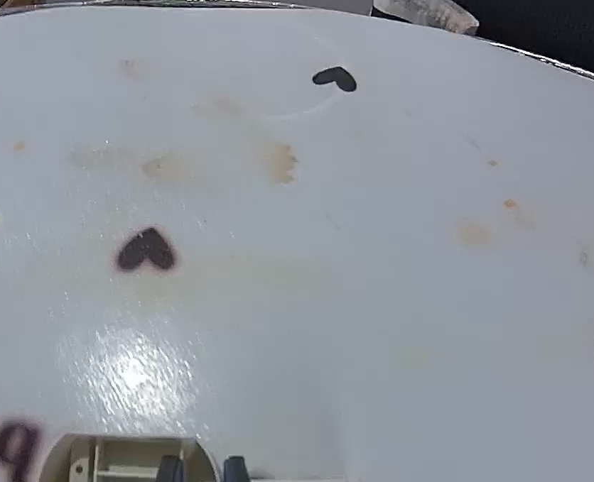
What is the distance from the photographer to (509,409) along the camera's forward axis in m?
0.201

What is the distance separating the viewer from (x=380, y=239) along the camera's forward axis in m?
0.249

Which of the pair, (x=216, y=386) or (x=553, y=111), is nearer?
(x=216, y=386)

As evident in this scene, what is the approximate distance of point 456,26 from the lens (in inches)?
21.37

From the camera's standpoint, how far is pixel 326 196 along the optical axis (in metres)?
0.264

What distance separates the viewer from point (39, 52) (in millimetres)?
346

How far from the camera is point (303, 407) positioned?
0.641ft

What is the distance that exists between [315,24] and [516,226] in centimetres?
21.0

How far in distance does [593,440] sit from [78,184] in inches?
11.00

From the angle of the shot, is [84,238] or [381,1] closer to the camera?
[84,238]

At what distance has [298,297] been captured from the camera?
22.6cm

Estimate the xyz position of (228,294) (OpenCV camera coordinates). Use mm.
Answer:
(-29, 23, 225)

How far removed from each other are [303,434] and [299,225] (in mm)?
101

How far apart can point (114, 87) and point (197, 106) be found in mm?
61

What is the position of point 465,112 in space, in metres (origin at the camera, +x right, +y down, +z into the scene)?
(0.109, -0.084, 0.320)

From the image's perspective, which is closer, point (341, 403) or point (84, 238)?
point (341, 403)

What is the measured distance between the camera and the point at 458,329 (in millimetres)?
223
